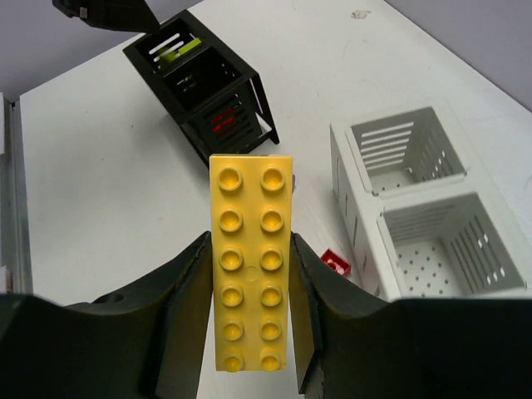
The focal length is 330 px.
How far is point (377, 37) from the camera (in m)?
0.53
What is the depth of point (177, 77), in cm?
40.7
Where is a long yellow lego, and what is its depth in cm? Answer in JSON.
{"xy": [250, 184], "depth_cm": 12.7}
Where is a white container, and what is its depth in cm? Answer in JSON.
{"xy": [433, 229], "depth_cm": 31.5}
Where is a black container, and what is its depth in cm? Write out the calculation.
Location: (208, 87)
Opposite edges: (162, 24), (253, 149)
Span in the image = sqrt((253 - 162)^2 + (149 - 24)^2) = 155 px
Physical span: about 21.2 cm
Distance = focal length * physical span / span in the image = 330 * 21.2 / 155 = 45.1 cm
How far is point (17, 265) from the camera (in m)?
0.48
